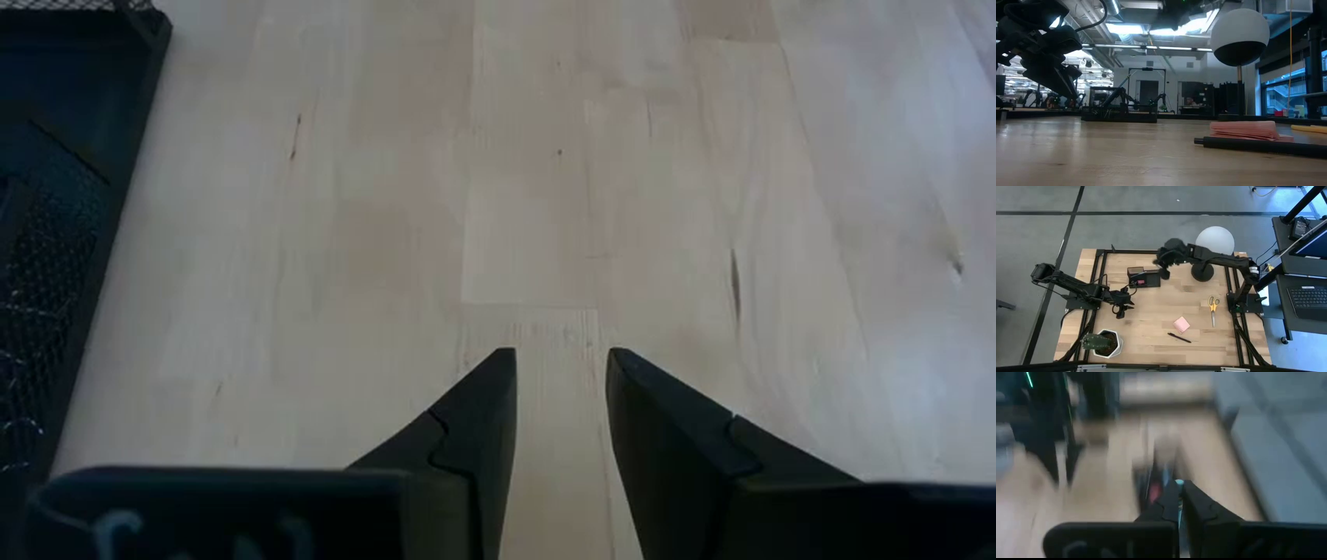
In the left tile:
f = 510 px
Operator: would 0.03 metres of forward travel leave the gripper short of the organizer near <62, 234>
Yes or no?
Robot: Yes.
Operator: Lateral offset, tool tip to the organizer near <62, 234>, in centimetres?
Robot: 14.4 to the left
